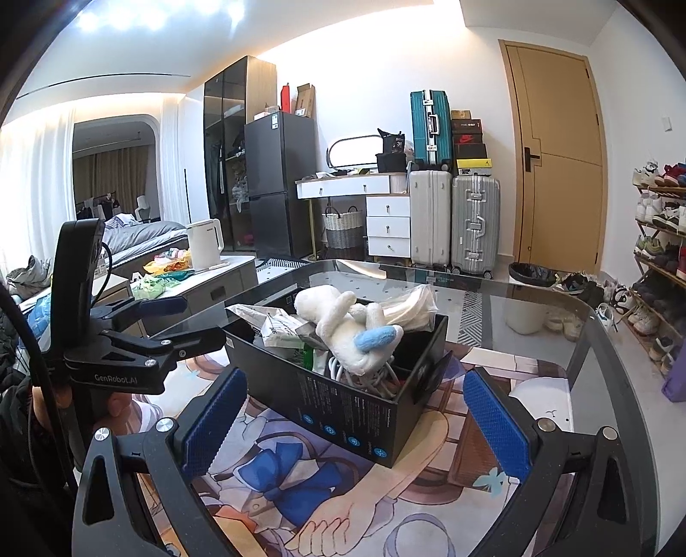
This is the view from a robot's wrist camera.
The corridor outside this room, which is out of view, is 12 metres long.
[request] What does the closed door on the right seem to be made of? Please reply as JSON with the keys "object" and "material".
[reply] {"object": "door", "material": "wood"}
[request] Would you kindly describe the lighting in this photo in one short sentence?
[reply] The room is brightly lit, with glowing lights on the ceiling.
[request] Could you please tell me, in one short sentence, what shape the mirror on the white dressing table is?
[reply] The mirror is a wide shape with rounded ends.
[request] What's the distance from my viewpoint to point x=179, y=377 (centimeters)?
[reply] Approx. 25.8 cm
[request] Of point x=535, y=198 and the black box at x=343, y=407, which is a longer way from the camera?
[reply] Point x=535, y=198
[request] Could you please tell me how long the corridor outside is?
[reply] 12 metres long.
